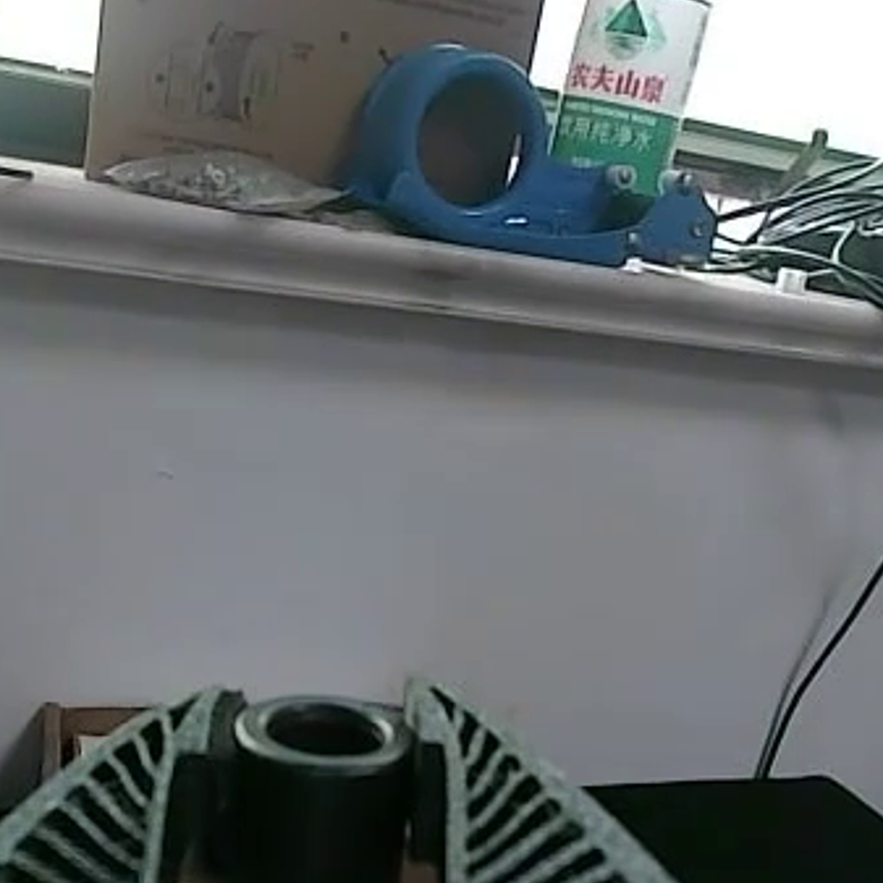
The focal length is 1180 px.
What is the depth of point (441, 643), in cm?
57.4
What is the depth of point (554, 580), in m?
0.581
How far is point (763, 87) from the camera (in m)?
0.982
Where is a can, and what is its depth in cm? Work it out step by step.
Location: (638, 85)
Endpoints: (569, 71), (688, 100)
Apparent size = sqrt((688 - 569)^2 + (100 - 71)^2) = 122 px
True size: about 5.6 cm
Depth = focal length * true size / apparent size = 1180 * 5.6 / 122 = 54.2 cm
